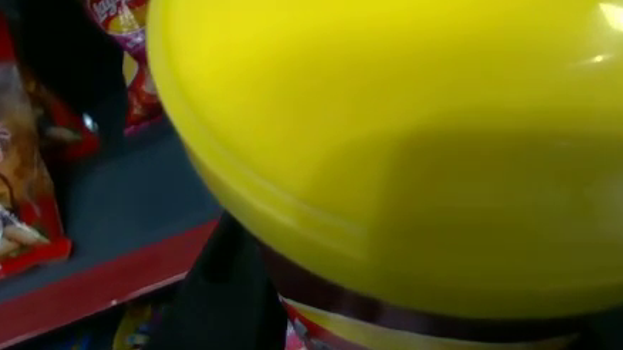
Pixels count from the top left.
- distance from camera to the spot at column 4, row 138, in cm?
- 46.5 centimeters.
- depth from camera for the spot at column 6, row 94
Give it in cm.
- 48.6 centimeters.
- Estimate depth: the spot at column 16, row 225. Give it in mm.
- 435 millimeters.
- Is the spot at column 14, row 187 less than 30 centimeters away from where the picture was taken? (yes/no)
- No.
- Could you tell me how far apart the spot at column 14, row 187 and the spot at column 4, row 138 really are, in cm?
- 5.0 centimeters.
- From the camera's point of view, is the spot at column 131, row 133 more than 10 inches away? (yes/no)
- Yes.
